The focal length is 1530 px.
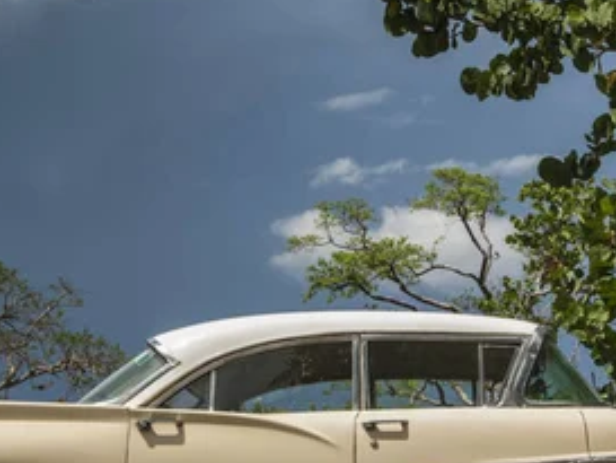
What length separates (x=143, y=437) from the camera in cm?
770

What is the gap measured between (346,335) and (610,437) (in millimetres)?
1464

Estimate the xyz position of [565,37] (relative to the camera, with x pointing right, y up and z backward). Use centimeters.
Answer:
(152, 115, -899)

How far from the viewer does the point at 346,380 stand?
795cm

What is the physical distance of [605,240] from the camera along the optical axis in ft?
37.8

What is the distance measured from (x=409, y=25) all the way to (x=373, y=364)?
7.50ft

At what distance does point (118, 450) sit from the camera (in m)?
7.66

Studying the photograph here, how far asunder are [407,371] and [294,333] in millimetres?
630

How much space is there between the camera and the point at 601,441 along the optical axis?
302 inches

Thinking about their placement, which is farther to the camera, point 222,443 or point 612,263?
point 612,263

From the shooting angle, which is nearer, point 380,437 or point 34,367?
point 380,437

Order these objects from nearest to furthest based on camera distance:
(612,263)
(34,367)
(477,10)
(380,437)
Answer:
(380,437) → (477,10) → (612,263) → (34,367)

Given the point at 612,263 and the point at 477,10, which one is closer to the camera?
the point at 477,10

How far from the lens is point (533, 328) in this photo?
807 centimetres

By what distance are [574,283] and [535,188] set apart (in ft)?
36.5

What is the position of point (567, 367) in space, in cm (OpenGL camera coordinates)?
(139, -73, -810)

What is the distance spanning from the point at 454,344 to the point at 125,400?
1.73 metres

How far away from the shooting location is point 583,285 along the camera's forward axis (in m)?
15.8

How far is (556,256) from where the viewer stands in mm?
26550

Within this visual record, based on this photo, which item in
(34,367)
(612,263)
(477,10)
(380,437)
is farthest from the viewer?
(34,367)

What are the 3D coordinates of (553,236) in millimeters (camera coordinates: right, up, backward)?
(4302, -78, -26512)

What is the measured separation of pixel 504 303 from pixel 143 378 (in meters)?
22.8

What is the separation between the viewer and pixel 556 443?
766cm
